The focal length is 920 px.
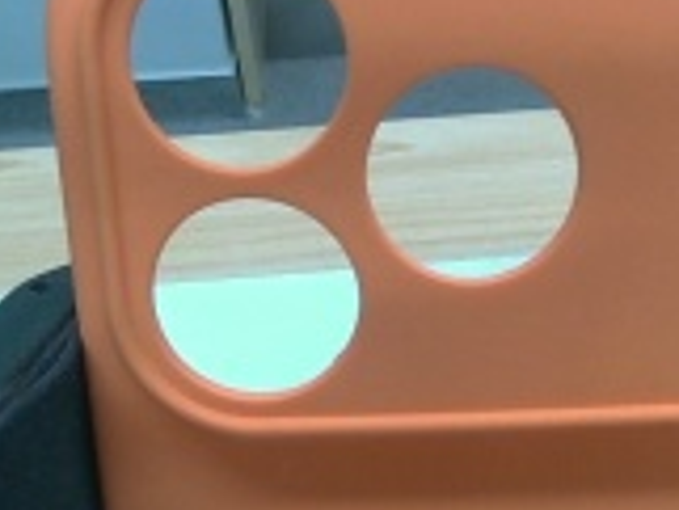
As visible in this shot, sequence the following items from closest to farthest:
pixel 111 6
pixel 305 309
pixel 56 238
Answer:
1. pixel 111 6
2. pixel 305 309
3. pixel 56 238

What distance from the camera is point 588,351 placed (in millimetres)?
73

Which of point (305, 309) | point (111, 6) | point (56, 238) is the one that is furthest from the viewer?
point (56, 238)

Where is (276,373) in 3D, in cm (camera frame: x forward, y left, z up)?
(22.2, 1.5, -2.8)

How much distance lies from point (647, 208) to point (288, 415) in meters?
0.03

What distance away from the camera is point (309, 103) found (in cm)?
147.9

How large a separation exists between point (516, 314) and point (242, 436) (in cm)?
2.5

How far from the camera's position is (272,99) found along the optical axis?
4.892ft

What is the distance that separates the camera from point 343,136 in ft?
0.23

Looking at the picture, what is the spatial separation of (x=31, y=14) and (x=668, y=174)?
4.460 ft

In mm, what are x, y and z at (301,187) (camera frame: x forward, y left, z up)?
(70, 3, 5)

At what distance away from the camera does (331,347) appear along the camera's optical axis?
0.743 feet

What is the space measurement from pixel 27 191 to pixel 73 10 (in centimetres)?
25.7

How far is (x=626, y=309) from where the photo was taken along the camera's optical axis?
72 mm

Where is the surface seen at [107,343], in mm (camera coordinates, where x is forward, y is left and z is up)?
(77, 19, -7)

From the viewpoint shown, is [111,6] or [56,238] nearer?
[111,6]

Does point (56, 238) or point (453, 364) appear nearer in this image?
point (453, 364)

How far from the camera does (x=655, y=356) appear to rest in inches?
2.87

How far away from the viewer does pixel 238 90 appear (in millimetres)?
1423

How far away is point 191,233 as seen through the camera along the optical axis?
10.59 inches

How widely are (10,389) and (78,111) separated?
22mm

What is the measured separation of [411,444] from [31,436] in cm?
3.0

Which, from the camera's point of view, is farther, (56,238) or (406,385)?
(56,238)
